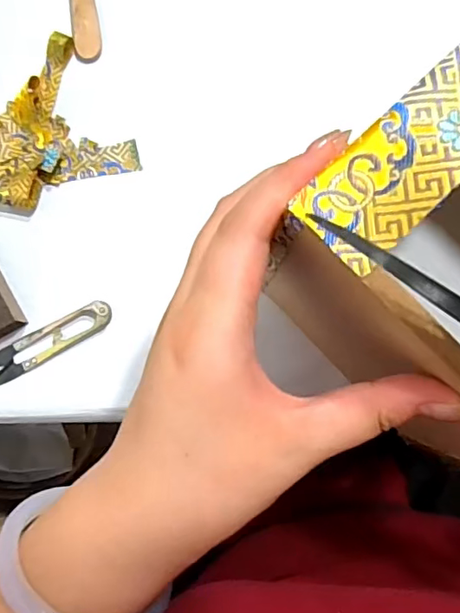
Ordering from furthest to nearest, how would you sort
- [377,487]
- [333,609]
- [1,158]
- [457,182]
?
[377,487], [1,158], [333,609], [457,182]

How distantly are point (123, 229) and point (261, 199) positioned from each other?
0.189m

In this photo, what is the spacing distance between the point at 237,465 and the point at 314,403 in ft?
0.118

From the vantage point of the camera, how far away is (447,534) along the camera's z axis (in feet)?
1.080

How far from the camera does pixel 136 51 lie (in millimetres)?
375

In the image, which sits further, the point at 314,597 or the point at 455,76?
the point at 314,597

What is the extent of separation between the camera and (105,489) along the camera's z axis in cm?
21.9

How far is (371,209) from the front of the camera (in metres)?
0.183

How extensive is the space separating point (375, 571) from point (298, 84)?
303mm

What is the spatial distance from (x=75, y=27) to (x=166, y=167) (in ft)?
0.385

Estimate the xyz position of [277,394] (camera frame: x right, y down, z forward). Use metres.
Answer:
(0.017, 0.032, 0.198)

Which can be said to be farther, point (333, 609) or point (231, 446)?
point (333, 609)

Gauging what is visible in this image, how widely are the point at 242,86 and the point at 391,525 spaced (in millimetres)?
303

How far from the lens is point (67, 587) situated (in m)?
0.215

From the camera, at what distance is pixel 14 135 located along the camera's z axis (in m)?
0.361

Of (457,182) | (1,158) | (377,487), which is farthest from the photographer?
(377,487)

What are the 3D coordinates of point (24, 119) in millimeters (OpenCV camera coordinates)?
(-140, -127, 361)

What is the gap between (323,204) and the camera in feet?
0.603

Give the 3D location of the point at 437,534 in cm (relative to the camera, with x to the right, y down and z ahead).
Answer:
(12.2, 13.6, 32.9)

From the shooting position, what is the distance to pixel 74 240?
364 mm

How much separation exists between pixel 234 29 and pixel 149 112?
85 mm

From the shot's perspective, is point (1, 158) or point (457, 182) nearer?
point (457, 182)

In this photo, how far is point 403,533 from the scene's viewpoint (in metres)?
0.332
